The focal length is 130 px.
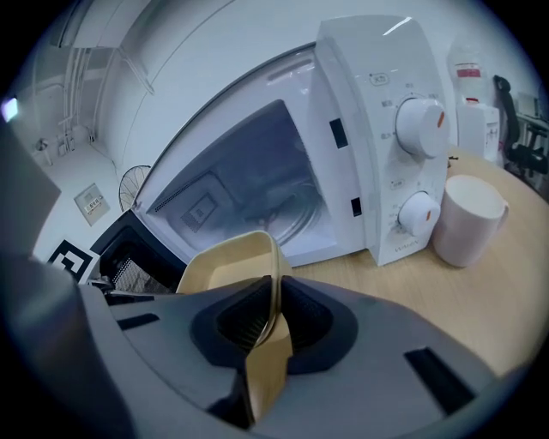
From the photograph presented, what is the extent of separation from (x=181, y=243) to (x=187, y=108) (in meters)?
0.25

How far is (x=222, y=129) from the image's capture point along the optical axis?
10.0cm

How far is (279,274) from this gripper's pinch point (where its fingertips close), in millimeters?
11

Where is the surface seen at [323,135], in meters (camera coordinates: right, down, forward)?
(0.042, -0.072, 0.100)

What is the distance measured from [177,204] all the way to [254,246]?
25.5 cm

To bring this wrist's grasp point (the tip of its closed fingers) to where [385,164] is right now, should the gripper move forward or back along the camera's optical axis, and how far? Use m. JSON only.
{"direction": "back", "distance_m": 0.029}

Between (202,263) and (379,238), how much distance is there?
245 mm

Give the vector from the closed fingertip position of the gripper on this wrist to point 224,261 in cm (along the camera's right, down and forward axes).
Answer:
(-7.0, 1.3, 7.3)

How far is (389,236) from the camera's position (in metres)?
0.12

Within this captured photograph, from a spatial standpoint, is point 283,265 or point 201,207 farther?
point 201,207

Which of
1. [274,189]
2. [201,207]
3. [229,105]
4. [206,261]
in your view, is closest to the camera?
[229,105]

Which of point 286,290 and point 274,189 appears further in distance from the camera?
point 274,189

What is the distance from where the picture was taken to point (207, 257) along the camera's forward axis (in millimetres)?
180

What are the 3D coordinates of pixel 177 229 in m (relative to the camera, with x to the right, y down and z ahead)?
(-0.231, 0.030, 0.260)

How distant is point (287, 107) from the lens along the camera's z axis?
88 millimetres

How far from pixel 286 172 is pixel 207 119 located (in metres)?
0.32

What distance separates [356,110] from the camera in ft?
0.22

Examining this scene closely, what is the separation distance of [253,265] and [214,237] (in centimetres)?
24.6

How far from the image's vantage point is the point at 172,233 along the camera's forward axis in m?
0.23

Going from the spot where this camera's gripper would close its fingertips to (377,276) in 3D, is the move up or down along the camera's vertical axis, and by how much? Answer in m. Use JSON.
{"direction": "down", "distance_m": 0.036}

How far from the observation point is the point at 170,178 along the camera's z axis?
13.5cm

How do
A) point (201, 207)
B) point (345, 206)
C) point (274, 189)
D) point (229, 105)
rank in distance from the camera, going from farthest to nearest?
point (274, 189) → point (201, 207) → point (345, 206) → point (229, 105)

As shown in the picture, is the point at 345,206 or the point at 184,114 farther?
the point at 345,206

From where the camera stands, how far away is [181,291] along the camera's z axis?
5.89 inches

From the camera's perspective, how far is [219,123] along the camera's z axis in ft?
0.32

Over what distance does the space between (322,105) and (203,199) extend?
396 millimetres

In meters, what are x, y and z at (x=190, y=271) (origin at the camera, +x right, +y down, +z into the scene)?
(-0.132, 0.084, 0.170)
